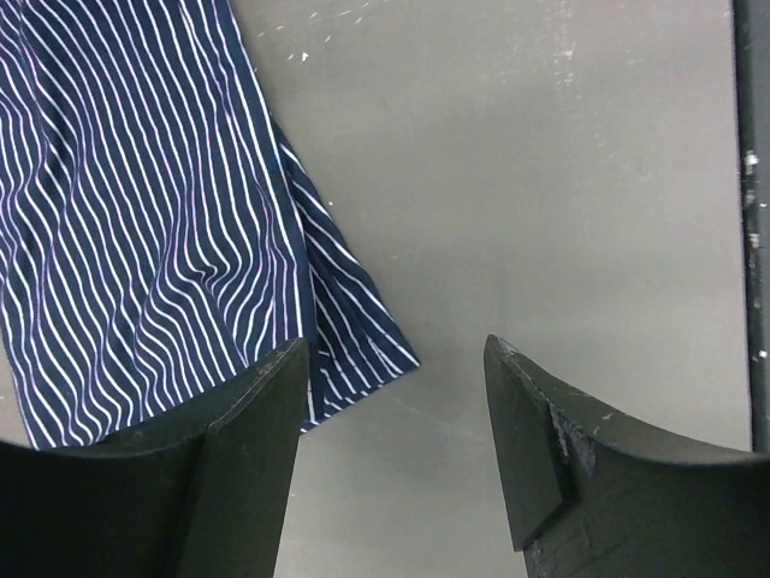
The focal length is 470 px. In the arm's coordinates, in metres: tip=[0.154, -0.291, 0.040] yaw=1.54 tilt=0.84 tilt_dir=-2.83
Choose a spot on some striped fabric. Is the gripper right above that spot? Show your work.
Striped fabric: at (172, 246)
Where the gripper would land: (418, 336)
Gap right in the picture ≈ -0.100 m
Gap up in the picture ≈ 0.033 m
Picture right, in the arm's axes = (cos(yaw), sin(yaw)) = (cos(1.54), sin(1.54)) = (0.031, 1.000)
Picture up, in the arm's axes = (-sin(yaw), cos(yaw)) = (-1.000, 0.031)
Move = gap right * picture right + gap up * picture up = -0.100 * (0.031, 1.000) + 0.033 * (-1.000, 0.031) = (-0.036, -0.099) m
Target = tip + move = (0.154, -0.291) + (-0.036, -0.099) = (0.118, -0.390) m
Distance to move = sqrt((-0.036)^2 + (-0.099)^2) = 0.105 m
Lined up (within 0.02 m)? 0.105 >= 0.02, so no
